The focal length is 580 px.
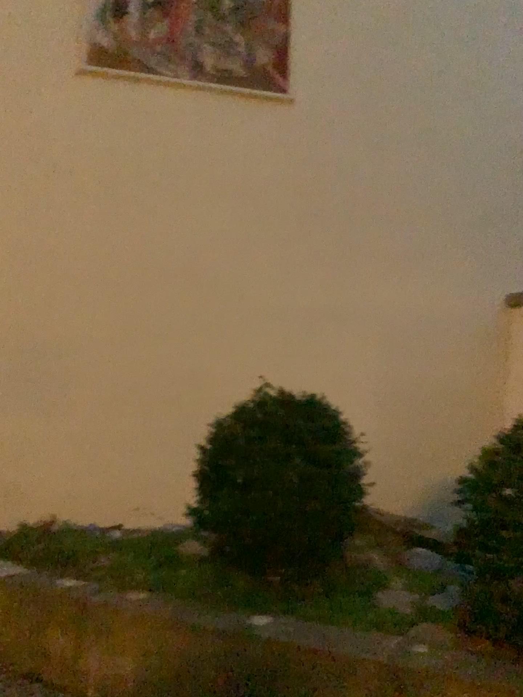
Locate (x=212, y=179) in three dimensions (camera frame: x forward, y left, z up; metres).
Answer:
(4.93, 0.40, 1.36)

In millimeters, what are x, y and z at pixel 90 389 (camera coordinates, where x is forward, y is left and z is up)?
(4598, 1343, -382)

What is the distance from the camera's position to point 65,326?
4.57 metres

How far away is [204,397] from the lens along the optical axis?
15.8ft

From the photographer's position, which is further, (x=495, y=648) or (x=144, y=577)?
(x=144, y=577)

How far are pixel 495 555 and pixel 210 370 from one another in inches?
113

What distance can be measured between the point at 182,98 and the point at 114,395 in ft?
8.29

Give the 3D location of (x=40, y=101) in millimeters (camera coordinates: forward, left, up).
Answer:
(4625, 1739, 1903)

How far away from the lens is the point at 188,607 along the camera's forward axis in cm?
280

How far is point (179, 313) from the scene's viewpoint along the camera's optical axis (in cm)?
480

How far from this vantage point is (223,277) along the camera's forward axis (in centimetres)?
490

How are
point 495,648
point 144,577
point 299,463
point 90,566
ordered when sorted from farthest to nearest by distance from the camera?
point 90,566 > point 144,577 > point 299,463 > point 495,648

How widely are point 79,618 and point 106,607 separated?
21 centimetres

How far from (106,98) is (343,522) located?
3.80 meters

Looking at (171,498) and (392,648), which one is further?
(171,498)

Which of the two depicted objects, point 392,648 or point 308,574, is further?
point 308,574

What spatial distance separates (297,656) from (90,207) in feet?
11.8

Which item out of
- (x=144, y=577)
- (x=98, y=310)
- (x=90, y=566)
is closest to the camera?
(x=144, y=577)

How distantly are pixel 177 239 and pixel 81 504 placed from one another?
2226 millimetres

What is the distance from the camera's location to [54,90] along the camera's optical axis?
4656mm

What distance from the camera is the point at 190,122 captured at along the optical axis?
4.91 metres

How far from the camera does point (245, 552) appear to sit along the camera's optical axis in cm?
304

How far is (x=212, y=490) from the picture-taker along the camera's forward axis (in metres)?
3.12
